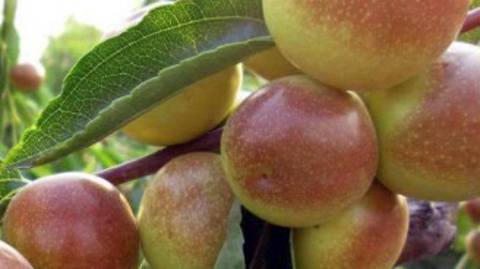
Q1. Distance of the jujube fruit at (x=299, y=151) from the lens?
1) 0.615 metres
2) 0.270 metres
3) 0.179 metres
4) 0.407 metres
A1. 2

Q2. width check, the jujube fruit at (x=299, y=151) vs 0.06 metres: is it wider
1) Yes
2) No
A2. 2

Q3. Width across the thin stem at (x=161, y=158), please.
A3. 0.003 metres

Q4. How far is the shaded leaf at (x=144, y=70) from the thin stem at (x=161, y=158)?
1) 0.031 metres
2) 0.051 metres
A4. 1

